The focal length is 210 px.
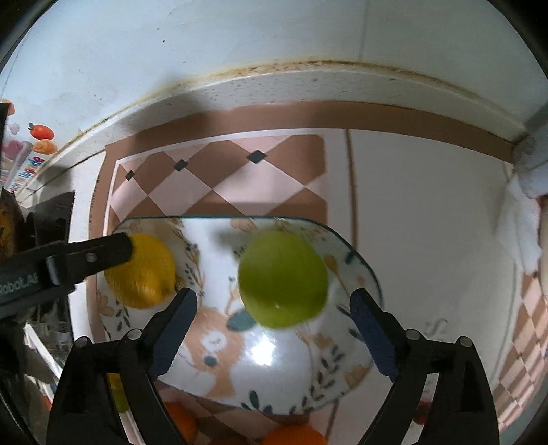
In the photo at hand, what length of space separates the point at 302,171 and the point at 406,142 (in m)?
0.11

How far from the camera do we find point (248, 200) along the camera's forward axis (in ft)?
0.59

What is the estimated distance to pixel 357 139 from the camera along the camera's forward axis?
0.562 feet

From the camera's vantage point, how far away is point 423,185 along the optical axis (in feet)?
0.51

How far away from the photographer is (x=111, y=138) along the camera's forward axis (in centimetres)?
21.7

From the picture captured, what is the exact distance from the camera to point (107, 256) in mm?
91

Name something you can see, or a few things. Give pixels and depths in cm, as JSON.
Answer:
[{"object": "patterned plate", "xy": [274, 377], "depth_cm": 14.8}, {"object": "checkered mat", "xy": [219, 171], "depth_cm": 19.1}, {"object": "green fruit", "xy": [283, 277], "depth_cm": 11.3}, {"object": "yellow lemon", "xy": [144, 274], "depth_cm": 12.5}]

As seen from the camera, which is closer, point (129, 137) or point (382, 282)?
point (382, 282)

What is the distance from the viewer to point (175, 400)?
17.0 cm

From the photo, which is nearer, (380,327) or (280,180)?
(380,327)

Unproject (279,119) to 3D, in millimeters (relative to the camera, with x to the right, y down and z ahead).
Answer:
(7, -111, 186)

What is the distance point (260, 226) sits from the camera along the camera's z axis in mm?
150

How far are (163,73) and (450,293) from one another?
34.5 centimetres

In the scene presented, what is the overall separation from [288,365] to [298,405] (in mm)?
38

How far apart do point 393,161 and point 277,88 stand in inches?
5.04

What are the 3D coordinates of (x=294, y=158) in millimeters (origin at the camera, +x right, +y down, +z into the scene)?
(19, -66, 179)

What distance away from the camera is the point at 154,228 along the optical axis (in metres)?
0.17
